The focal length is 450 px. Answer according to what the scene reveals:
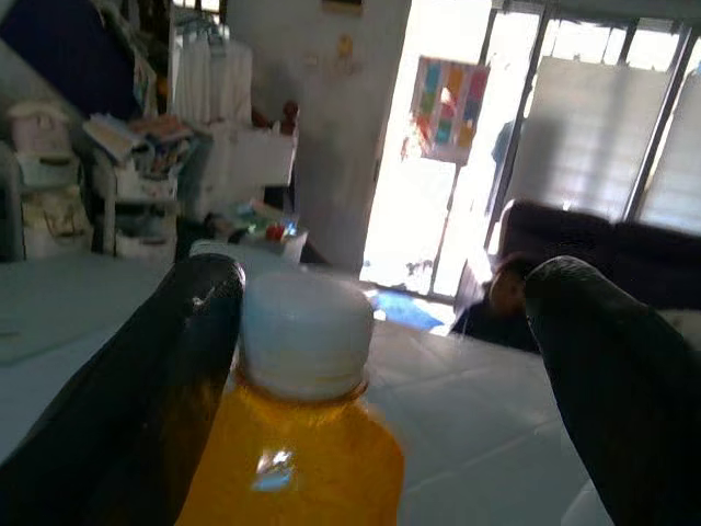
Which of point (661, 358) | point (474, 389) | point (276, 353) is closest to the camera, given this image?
point (661, 358)

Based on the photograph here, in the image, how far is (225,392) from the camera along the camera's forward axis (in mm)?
87

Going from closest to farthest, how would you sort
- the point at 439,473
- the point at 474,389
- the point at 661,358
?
the point at 661,358, the point at 439,473, the point at 474,389

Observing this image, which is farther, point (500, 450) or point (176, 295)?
point (500, 450)

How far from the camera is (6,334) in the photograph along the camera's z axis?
0.835 metres

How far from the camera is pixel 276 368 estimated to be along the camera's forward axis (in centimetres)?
8.7

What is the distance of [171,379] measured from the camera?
63 millimetres

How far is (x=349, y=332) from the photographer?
90 millimetres

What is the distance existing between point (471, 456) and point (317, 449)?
1.010 ft

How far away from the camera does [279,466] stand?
0.320 ft

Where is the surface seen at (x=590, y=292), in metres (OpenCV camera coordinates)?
(0.044, 0.006, 0.081)

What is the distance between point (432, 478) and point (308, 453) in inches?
10.57

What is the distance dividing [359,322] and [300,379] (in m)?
0.016

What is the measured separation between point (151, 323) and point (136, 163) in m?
1.409

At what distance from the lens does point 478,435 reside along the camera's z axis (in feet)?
1.278

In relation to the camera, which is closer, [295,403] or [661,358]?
[661,358]

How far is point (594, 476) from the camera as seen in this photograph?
0.261ft

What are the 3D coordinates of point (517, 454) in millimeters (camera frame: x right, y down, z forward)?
(141, 167, 373)

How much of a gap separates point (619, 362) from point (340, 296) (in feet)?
0.168

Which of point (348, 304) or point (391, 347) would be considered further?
point (391, 347)

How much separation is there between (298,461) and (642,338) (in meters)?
0.071

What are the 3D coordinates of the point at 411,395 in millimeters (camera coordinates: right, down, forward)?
(60, 137, 440)

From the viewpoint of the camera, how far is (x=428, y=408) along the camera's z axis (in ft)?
1.378
